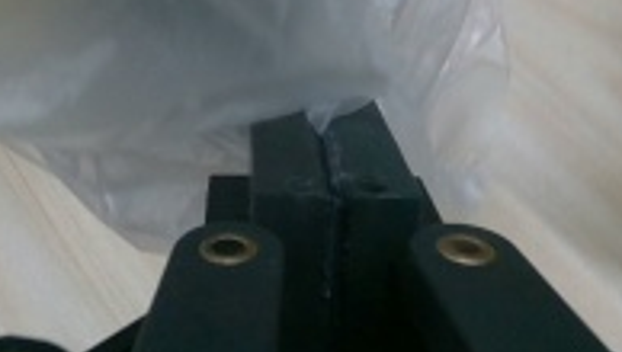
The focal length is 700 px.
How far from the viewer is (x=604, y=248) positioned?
207 millimetres

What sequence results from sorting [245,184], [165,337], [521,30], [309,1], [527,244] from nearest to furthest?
[165,337], [245,184], [309,1], [527,244], [521,30]

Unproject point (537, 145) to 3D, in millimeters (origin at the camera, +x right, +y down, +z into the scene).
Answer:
(68, -10, 219)

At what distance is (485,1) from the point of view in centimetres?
22.7

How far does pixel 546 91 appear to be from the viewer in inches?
8.86

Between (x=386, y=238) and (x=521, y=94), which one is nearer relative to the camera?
(x=386, y=238)

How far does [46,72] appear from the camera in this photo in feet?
0.538

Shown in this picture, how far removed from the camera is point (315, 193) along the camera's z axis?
8.0cm

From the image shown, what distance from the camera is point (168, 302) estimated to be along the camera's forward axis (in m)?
0.064

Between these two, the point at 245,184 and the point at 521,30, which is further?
the point at 521,30

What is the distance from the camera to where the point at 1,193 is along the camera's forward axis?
22.4 centimetres

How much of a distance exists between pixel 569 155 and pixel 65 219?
0.157 m

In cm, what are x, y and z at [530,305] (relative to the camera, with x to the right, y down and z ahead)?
(1.9, 1.1, 6.6)

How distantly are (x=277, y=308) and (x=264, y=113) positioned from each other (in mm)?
49

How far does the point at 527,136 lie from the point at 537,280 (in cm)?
15.8

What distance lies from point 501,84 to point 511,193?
36mm

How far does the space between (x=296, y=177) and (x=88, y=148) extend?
0.098 metres

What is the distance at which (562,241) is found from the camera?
208 millimetres

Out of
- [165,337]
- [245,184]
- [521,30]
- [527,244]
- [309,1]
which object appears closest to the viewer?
[165,337]

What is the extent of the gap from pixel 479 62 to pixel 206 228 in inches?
6.37

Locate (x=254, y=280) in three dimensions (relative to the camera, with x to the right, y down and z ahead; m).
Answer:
(-0.006, 0.010, 0.068)

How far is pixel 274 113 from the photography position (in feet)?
0.356
